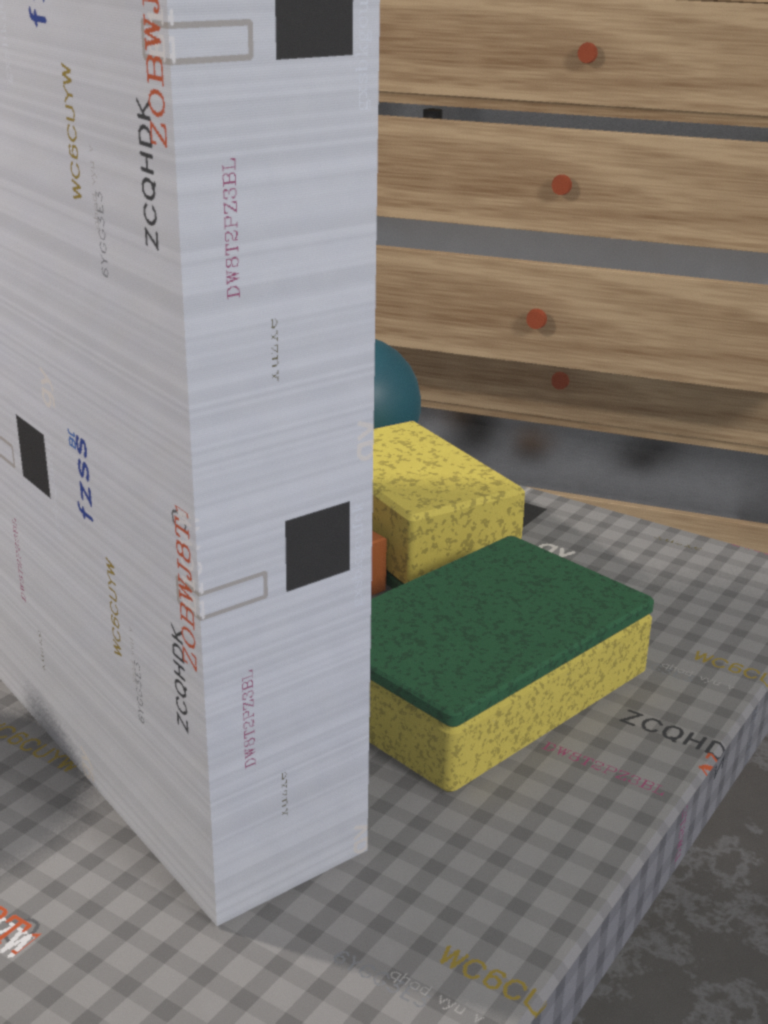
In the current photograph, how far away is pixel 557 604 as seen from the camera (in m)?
0.446

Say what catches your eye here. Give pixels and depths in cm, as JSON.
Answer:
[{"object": "sponge", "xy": [496, 656], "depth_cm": 41.5}]

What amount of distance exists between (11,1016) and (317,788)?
0.097 metres

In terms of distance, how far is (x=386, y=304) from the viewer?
175.1cm

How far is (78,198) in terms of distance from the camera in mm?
297

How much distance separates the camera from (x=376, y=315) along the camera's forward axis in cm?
176.3

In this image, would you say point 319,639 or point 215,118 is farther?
point 319,639

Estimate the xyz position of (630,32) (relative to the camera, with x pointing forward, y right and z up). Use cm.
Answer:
(169.9, 33.5, 65.1)

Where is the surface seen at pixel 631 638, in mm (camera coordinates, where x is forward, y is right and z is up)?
(448, 89, -45)

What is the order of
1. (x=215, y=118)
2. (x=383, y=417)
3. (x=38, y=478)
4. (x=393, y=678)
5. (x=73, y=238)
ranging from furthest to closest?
(x=383, y=417)
(x=393, y=678)
(x=38, y=478)
(x=73, y=238)
(x=215, y=118)

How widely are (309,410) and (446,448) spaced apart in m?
0.258

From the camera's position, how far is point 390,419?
59.3 cm

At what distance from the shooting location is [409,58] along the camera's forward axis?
1.811 m

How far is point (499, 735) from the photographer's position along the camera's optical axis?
1.332 ft

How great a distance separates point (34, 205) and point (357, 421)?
100mm

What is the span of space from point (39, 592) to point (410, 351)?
5.373 feet

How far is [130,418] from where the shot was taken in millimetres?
305

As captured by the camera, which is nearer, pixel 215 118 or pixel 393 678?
pixel 215 118
